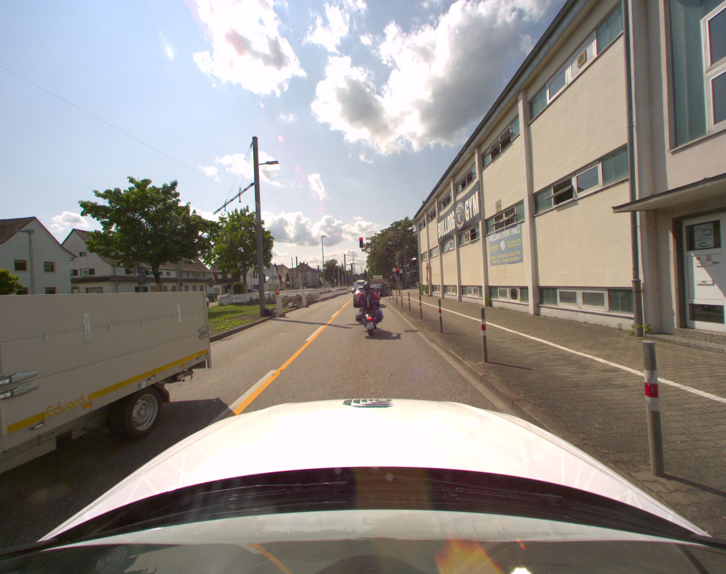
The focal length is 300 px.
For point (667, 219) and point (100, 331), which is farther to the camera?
point (667, 219)

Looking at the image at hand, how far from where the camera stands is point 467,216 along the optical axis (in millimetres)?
16952

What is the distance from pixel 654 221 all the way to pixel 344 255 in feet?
215

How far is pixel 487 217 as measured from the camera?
1437cm

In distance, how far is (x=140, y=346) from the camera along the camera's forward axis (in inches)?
124

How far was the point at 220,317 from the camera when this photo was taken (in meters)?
4.84

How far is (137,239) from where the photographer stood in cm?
2070

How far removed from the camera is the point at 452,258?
807 inches

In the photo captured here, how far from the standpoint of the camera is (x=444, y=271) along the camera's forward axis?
22.9 metres

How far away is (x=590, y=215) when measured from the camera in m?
7.87

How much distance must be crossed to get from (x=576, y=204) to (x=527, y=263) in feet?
9.36

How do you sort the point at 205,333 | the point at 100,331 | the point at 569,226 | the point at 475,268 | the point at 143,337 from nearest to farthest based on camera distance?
1. the point at 100,331
2. the point at 143,337
3. the point at 205,333
4. the point at 569,226
5. the point at 475,268

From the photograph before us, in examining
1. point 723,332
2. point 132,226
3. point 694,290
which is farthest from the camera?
point 132,226

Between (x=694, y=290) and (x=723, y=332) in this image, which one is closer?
(x=723, y=332)

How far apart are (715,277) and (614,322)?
2.26 m

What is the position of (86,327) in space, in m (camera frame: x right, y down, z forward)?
(-2.39, 0.34, 2.58)

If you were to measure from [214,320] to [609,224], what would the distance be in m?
8.94

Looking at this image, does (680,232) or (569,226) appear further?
(569,226)

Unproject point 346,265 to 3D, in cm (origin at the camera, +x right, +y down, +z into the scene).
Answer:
(-339, -425, 5941)

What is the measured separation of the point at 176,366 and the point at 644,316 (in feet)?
28.5

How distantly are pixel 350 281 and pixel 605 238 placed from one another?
5930cm

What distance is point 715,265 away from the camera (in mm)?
5265

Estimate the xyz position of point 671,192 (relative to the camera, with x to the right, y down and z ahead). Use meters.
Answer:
(5.16, -1.56, 4.99)
